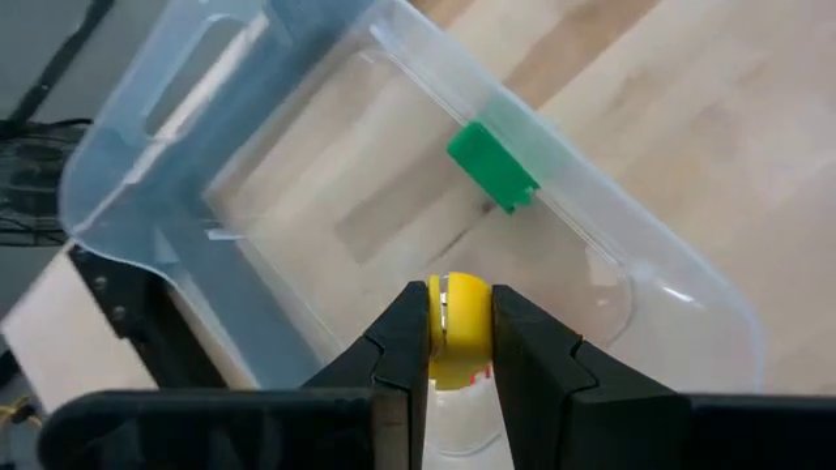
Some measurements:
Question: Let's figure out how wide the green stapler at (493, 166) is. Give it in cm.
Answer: 1.7

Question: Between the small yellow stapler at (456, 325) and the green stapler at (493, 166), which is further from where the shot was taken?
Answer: green stapler

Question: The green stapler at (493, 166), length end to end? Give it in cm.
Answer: 3.8

